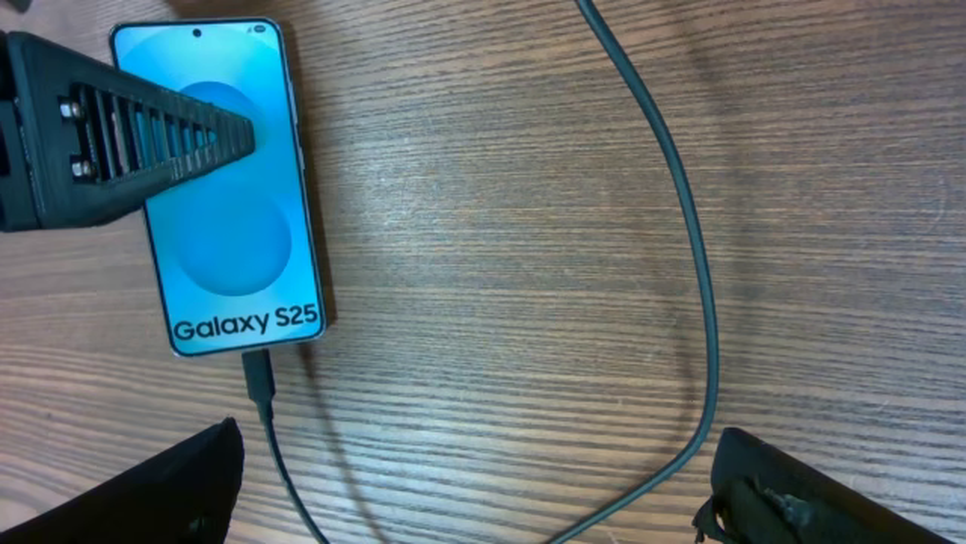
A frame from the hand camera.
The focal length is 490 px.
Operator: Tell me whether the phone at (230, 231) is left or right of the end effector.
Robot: Left
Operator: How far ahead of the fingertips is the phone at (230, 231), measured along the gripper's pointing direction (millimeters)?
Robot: 128mm
